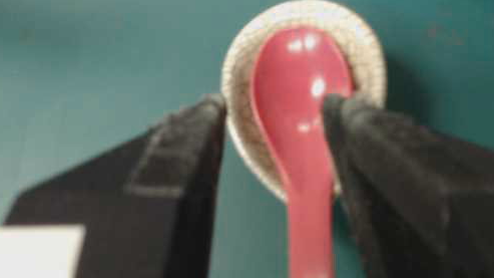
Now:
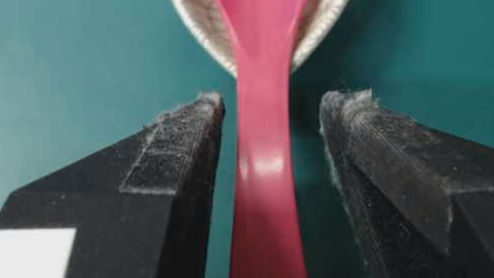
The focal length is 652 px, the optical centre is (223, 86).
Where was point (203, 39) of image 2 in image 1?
[262, 176]
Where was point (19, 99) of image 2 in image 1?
hidden
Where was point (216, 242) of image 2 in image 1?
out of view
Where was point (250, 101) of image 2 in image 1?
[296, 231]
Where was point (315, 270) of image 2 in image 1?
out of view
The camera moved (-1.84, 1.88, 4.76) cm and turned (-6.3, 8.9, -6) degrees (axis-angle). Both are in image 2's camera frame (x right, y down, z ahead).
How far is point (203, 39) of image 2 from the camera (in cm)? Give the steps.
Same point in image 1: (262, 176)
Lens distortion: small
Without the rotation = (262, 176) rotated by (6.3, -8.9, 6) degrees = (155, 102)
Shift in y = 102 - 39 = 63 px
Pixels from centre = 102 - 86 = 16 px
Depth = (focal length * move down - pixels from centre * move ahead) / shift = (652 * 1.88 - 16 * 4.76) / 63 = (1225.76 - 76.16) / 63 = 1149.6 / 63 = 18.2 cm
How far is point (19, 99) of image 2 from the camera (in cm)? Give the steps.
Same point in image 1: hidden, so can't triangulate
Depth by eye: about 20.2 cm
